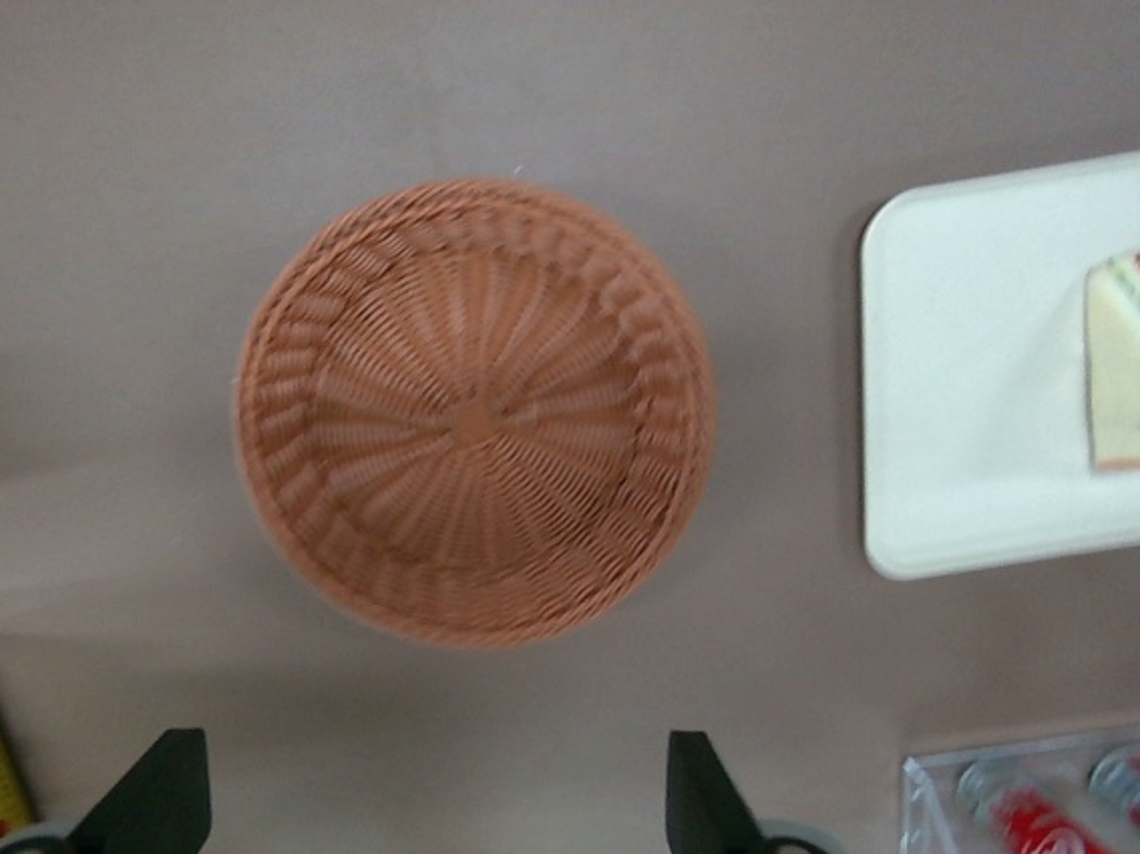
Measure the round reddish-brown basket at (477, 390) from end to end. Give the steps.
Actual span ~ 28.6 cm
Edges: (238, 412), (712, 412)
Apparent span = 712 - 238 = 474 px
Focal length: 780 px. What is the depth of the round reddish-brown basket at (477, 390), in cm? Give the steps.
Distance = focal length * actual span / apparent span = 780 * 28.6 / 474 = 47.1 cm
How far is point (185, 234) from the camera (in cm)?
49.0
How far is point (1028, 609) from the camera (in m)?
0.585
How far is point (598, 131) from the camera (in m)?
0.477
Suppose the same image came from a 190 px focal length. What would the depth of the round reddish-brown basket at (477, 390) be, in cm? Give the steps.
Distance = focal length * actual span / apparent span = 190 * 28.6 / 474 = 11.5 cm
